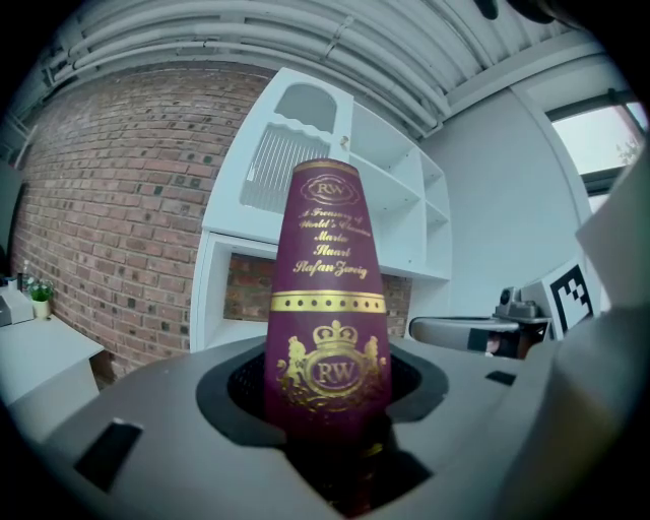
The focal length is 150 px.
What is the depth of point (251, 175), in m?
0.29
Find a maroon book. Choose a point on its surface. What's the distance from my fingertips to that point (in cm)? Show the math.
Where the fingertips would meet: at (335, 329), depth ≈ 11.0 cm
Maroon book: at (328, 358), depth ≈ 5.6 cm
Ahead = object depth − fingertip depth = 5.6 − 11.0 = -5.4 cm
Right of the fingertips ≈ -0.7 cm
Down from the fingertips ≈ -1.3 cm
Distance = √(ahead² + right² + down²) = √((-5.4)² + (-0.7)² + (-1.3)²) = 5.6 cm
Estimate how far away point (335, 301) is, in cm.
6.4
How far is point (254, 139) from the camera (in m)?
0.29
